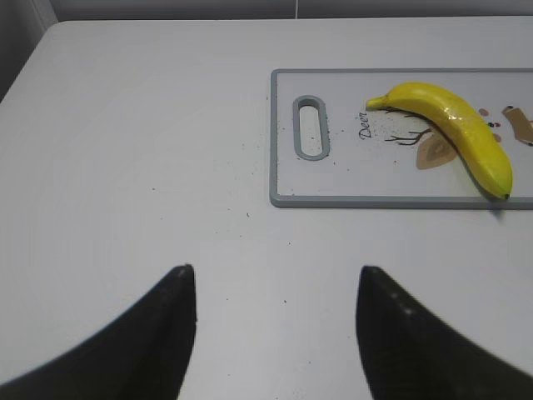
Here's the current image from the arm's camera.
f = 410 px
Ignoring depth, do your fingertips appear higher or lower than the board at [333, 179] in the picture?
Lower

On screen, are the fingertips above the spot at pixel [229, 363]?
Yes

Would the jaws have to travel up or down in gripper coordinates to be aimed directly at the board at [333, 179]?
Down

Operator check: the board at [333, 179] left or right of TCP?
Right

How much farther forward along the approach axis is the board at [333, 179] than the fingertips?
31.0 cm

